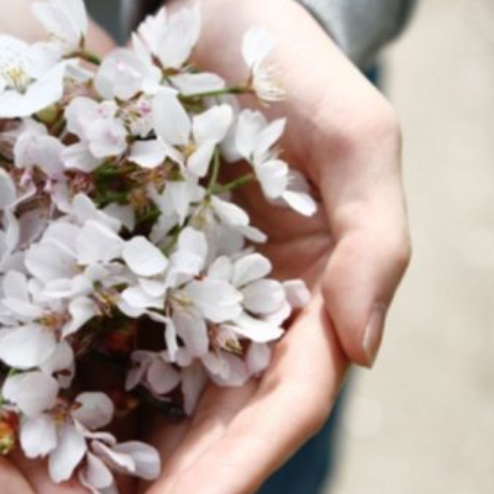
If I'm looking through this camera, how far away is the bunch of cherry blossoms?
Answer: ~41.9cm.
